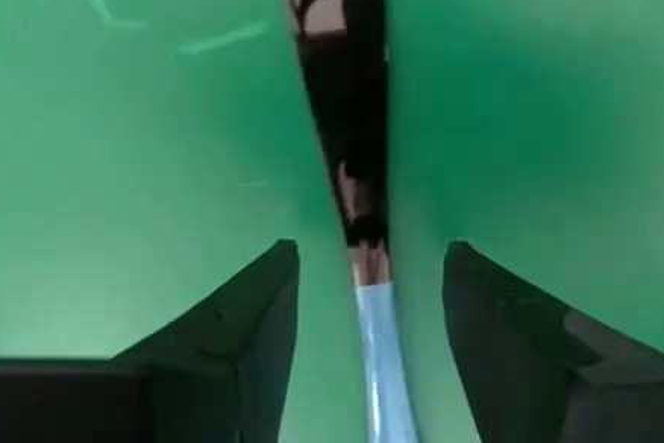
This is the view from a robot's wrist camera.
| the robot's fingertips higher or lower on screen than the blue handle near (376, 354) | Higher. |
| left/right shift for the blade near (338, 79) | Left: 0.3 in. |
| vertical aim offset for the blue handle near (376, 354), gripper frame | Down: 1.3 in. |
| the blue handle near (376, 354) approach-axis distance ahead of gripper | 0.3 in. |
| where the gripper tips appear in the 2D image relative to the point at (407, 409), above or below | Above. |
